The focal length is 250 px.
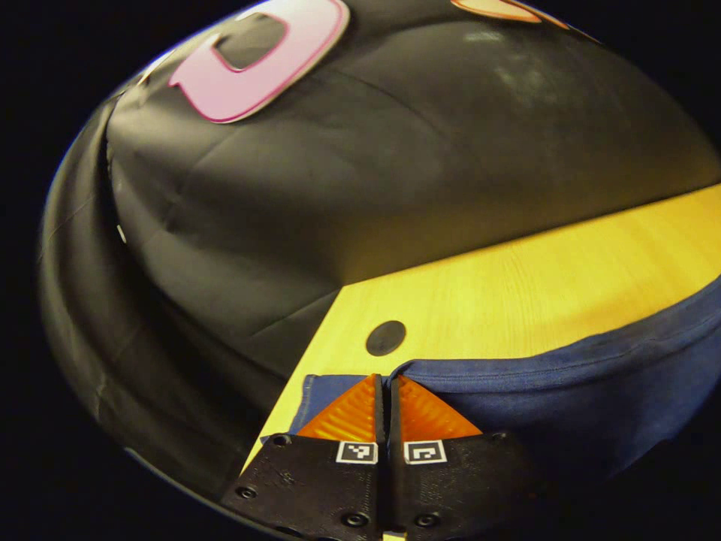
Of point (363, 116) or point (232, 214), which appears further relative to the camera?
point (232, 214)

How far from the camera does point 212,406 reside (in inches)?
16.88

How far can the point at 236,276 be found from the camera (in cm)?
44.7

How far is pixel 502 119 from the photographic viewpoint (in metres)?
0.167

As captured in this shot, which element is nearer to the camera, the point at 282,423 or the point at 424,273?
the point at 282,423

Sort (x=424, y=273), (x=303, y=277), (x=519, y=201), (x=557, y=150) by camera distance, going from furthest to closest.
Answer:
(x=303, y=277), (x=424, y=273), (x=519, y=201), (x=557, y=150)

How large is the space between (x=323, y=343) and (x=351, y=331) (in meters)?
0.054

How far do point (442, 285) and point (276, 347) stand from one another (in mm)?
444

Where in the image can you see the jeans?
(586, 391)

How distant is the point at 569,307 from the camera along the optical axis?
154 mm

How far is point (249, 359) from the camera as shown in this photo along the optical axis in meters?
0.566

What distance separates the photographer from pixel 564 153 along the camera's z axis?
16.0cm

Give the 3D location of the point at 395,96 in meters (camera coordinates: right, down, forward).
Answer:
(0.028, -0.205, 0.185)

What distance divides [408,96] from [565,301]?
0.279 meters

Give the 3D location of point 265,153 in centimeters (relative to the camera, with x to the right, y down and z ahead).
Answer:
(-13.4, -17.8, 27.3)

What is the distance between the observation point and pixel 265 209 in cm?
34.1

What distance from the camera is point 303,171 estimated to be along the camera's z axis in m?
0.283

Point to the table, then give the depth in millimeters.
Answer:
[548,279], 193 millimeters

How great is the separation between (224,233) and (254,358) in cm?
38.7
